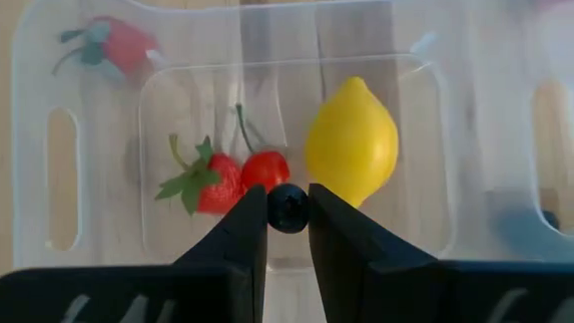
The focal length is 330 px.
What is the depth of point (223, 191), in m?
0.17
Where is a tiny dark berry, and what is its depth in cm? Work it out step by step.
Pixel: (288, 204)
Edge pixels: (288, 184), (288, 233)
Size in the image = 233 - 184 = 49 px
True size ≈ 1.5 cm
Distance from the camera = focal length · true size / size in the image = 330 · 1.5 / 49 = 10.1 cm
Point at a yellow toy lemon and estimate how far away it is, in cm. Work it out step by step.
Pixel: (352, 137)
Edge pixels: (318, 110), (387, 179)
Size in the image = √((387 - 318)² + (179 - 110)²) = 98 px
True size ≈ 4.7 cm
Distance from the camera = focal length · true size / size in the image = 330 · 4.7 / 98 = 15.8 cm
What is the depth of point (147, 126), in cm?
18.6
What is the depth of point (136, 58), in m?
0.19
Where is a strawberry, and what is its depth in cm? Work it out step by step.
Pixel: (207, 186)
Edge pixels: (195, 211), (211, 144)
Size in the image = √((211 - 195)² + (211 - 144)²) = 69 px
True size ≈ 3.7 cm
Distance from the camera = focal length · true size / size in the image = 330 · 3.7 / 69 = 17.7 cm
